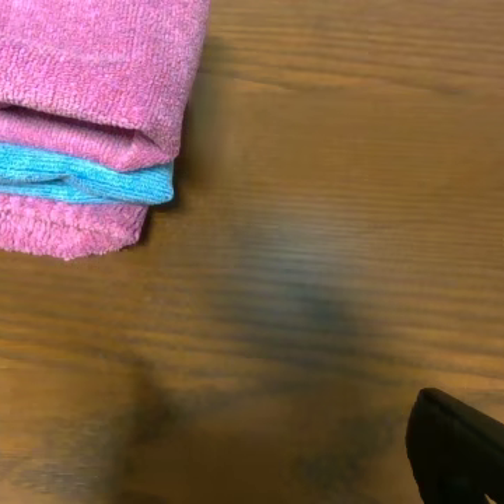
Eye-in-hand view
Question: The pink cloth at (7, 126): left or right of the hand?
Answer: left

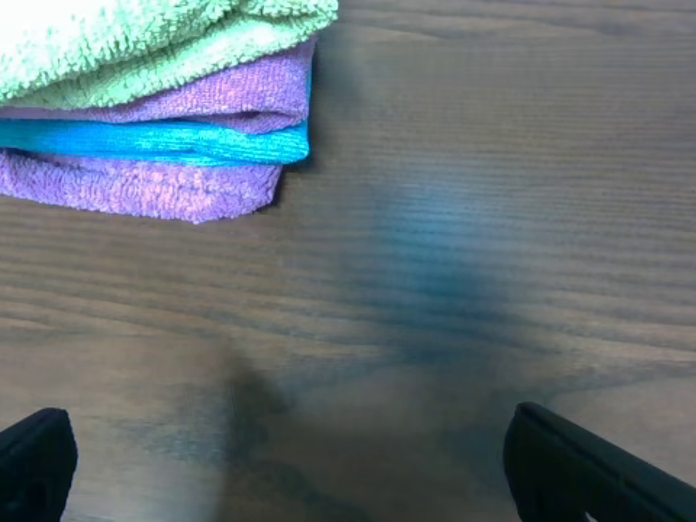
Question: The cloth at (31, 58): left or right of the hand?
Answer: left

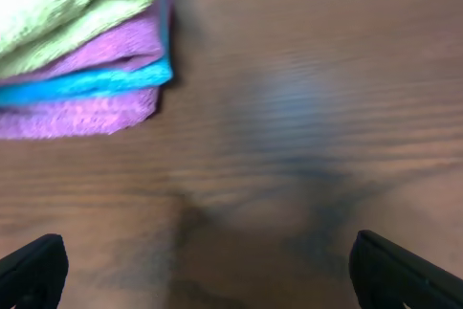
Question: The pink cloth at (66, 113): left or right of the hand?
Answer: left

